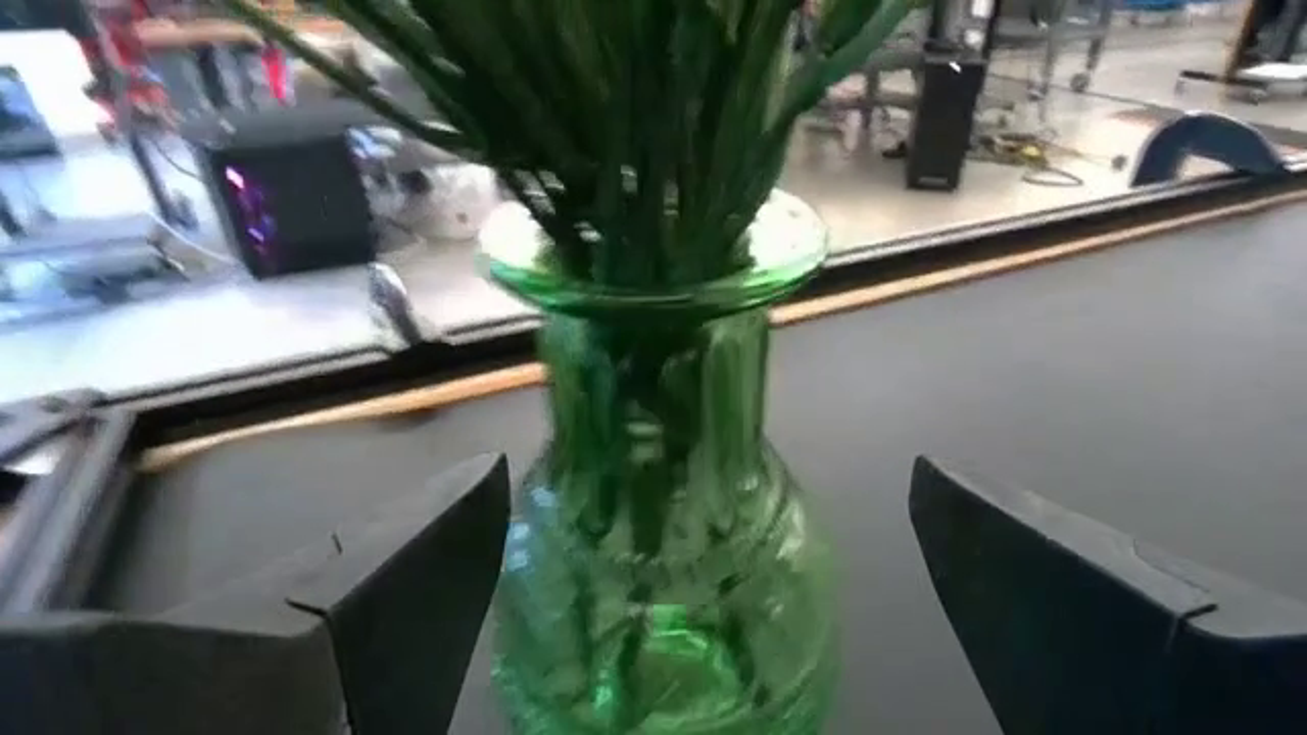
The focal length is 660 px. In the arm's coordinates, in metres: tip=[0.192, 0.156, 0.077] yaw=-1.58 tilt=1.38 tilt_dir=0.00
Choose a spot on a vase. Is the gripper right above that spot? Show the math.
Vase: pixel (664, 605)
Going straight down, the gripper lands at: (717, 545)
Offset right in the image: about -0.009 m
Offset up in the image: about -0.002 m
Image right, in the arm's axes = (cos(yaw), sin(yaw)) = (cos(-1.58), sin(-1.58)) = (-0.009, -1.000)
Image up, in the arm's axes = (-sin(yaw), cos(yaw)) = (1.000, -0.009)
Move = offset right * image right + offset up * image up = -0.009 * (-0.009, -1.000) + (-0.002) * (1.000, -0.009) = (-0.002, 0.009) m
New position = tip + move = (0.192, 0.156) + (-0.002, 0.009) = (0.190, 0.165) m
Length of the move = sqrt((-0.002)^2 + 0.009^2) = 0.009 m
Lined up (within 0.02 m)? 0.009 < 0.02, so yes
